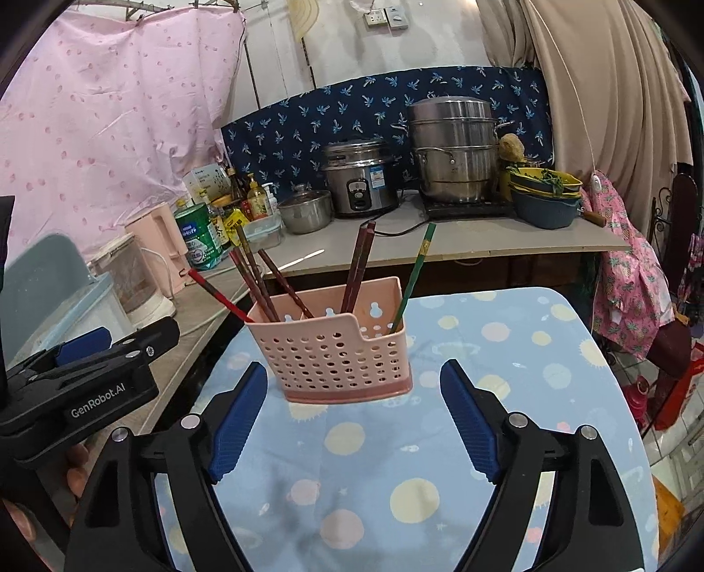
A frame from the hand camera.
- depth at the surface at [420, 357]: 395 mm
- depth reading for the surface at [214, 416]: 76 mm
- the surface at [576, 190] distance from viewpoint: 516 mm
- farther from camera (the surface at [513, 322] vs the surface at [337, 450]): the surface at [513, 322]
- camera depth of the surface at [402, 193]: 1113 mm
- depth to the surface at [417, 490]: 230 mm
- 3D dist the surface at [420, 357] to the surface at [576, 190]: 646 mm
